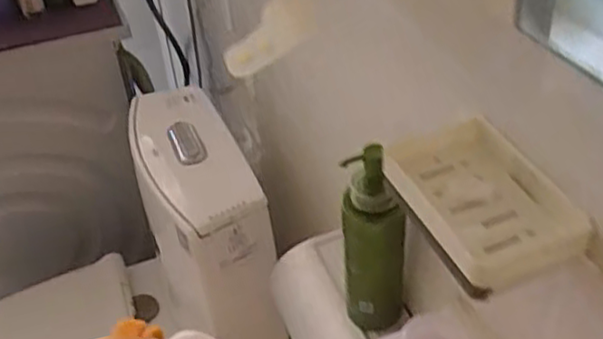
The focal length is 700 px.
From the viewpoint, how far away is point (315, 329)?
963 millimetres

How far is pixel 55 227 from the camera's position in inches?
54.04

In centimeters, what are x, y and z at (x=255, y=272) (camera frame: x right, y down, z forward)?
(-6.7, 15.0, 101.8)

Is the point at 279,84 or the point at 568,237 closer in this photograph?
the point at 568,237

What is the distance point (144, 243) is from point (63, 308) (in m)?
0.205

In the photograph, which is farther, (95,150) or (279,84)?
(279,84)

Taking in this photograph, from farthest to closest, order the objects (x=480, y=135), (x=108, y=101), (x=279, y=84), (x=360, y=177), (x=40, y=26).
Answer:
(x=279, y=84)
(x=108, y=101)
(x=40, y=26)
(x=360, y=177)
(x=480, y=135)

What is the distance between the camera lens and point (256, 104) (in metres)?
1.887

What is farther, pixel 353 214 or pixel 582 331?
pixel 353 214

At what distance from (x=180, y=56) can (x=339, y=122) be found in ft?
1.500

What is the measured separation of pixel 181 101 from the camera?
1.134 metres

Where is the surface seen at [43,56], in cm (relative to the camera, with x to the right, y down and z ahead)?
(-42.5, -18.5, 115.2)

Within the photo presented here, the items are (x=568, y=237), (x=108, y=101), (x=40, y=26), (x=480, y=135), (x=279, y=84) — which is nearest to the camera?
(x=568, y=237)

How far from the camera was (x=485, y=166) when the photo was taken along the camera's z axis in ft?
1.683

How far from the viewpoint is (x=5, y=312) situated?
1374 millimetres

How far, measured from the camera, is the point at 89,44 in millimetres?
1170

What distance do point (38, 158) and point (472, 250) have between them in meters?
1.053

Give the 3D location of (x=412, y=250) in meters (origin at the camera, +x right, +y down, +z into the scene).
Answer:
(0.115, 0.084, 0.725)

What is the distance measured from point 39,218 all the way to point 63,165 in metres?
0.118

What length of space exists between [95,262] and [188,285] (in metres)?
0.190

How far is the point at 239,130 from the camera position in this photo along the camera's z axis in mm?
2059

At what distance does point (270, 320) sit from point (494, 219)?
0.646 meters

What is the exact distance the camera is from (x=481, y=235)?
1.524ft
